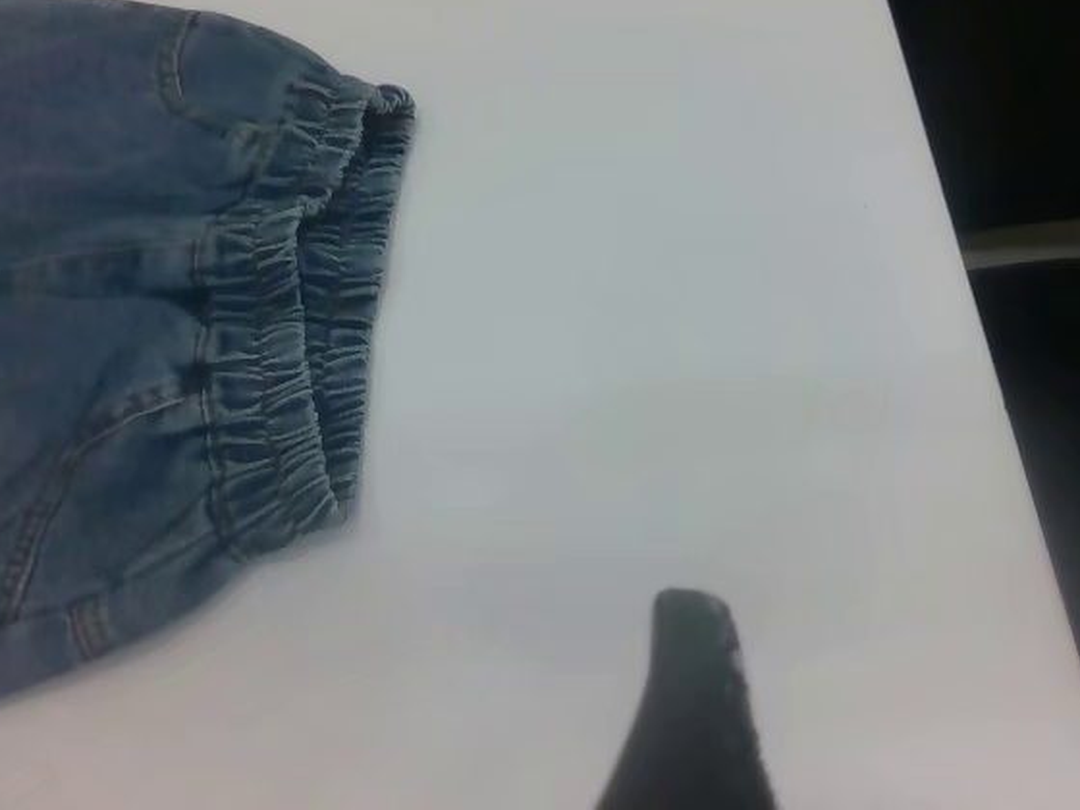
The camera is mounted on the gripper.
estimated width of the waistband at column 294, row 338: 0.07 m
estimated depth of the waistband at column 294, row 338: 0.46 m
